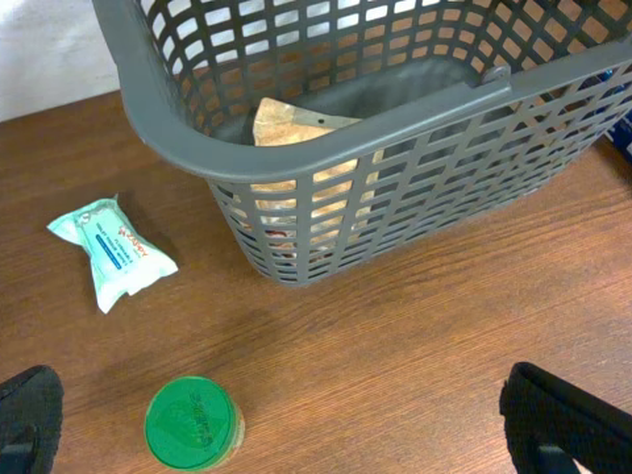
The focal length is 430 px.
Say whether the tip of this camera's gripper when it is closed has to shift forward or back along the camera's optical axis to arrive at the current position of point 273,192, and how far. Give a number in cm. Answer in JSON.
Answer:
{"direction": "forward", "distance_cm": 13.1}

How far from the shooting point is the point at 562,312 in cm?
44.9

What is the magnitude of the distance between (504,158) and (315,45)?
0.844 feet

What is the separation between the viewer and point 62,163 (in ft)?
1.738

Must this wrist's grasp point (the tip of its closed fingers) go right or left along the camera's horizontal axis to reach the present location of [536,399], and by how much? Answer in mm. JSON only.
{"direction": "right", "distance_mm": 44}

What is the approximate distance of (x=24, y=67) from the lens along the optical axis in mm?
518

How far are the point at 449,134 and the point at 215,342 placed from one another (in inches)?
11.59

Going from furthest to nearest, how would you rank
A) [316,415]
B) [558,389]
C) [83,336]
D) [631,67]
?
[83,336] → [316,415] → [631,67] → [558,389]

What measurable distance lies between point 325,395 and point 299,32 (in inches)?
14.76

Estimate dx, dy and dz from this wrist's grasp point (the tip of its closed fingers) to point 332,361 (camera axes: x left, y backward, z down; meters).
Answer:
(-0.021, -0.324, 0.088)

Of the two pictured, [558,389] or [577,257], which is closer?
[558,389]

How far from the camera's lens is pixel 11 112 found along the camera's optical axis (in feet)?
1.834

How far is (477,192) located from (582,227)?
0.194 metres

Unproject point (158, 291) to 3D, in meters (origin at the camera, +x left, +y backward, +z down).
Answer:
(0.169, -0.450, 0.058)

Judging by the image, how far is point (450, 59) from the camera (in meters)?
0.564

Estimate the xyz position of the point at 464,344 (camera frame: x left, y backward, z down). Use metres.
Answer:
(-0.147, -0.431, 0.107)

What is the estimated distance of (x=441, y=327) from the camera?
0.439m

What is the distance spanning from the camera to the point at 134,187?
51.4 centimetres

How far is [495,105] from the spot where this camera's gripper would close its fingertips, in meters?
0.179

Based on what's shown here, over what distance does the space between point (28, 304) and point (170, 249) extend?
0.158 m

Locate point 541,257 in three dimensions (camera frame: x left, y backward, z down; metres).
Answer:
(-0.247, -0.478, 0.022)

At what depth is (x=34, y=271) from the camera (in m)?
0.458

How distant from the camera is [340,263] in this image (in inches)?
16.70

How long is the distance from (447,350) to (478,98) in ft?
0.952

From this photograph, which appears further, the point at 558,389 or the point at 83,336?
the point at 83,336

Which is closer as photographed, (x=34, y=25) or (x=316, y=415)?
(x=316, y=415)

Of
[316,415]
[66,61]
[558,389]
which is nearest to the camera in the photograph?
[558,389]
